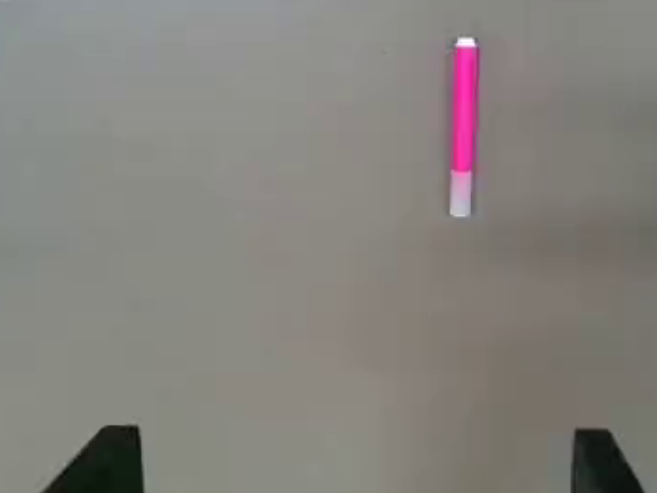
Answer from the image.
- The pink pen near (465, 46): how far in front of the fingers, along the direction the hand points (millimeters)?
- The pink pen near (465, 46): 391 millimeters.
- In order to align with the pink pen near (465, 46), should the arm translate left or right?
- Right, judging by the image.
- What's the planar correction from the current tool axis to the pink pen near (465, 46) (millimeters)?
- Shift 49 millimeters to the right and 115 millimeters up.
